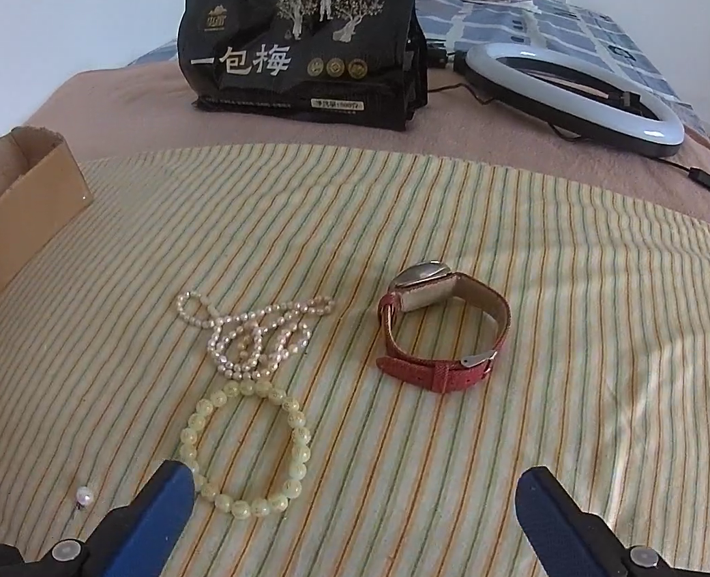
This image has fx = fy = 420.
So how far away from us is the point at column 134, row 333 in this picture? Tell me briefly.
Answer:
Approximately 20.4 cm.
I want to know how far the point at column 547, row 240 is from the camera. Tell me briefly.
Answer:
Close to 22.8 cm.
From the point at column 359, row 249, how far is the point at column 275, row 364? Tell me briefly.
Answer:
About 8.1 cm.
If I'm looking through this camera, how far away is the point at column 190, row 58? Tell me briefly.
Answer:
Around 35.0 cm.
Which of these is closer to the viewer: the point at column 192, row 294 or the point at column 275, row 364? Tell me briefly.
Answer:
The point at column 275, row 364, I think.
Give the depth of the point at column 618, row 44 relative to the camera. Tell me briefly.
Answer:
I'd say 71.0 cm.
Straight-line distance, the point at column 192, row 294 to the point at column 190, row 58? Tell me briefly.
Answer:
It's about 28.0 cm.
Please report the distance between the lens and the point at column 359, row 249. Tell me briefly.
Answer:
It's about 23.0 cm away.
